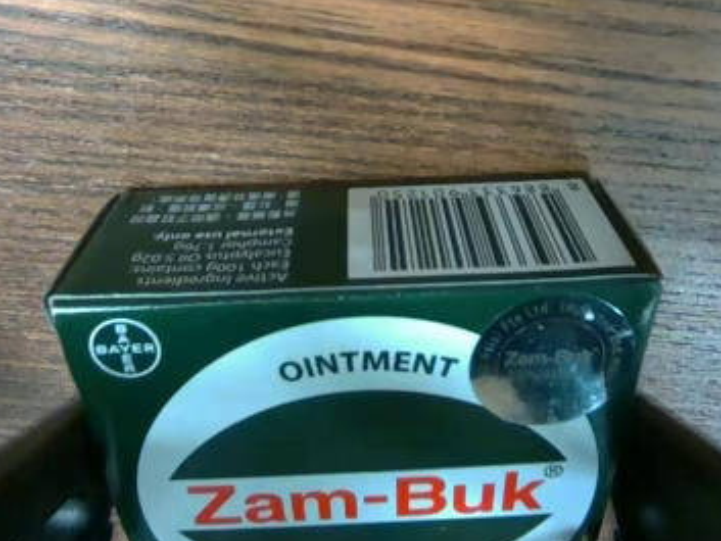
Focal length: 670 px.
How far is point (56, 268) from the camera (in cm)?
9.7
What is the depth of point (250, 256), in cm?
7.5
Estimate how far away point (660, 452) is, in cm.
7.7
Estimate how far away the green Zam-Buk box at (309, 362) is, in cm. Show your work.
Actual span ≈ 6.3 cm
Edge pixels: (68, 362), (640, 362)
Span in pixels = 640 - 68 = 572 px
Distance = focal length × actual span / span in pixels = 670 × 6.3 / 572 = 7.4 cm
